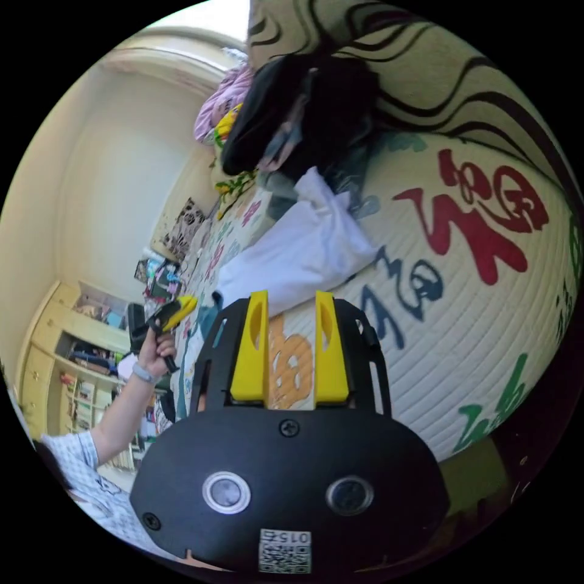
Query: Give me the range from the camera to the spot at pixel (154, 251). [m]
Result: It's 1.886 m away.
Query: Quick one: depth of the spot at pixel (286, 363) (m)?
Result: Somewhere near 0.232 m.
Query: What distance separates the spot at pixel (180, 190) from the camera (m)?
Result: 1.534 m or so.
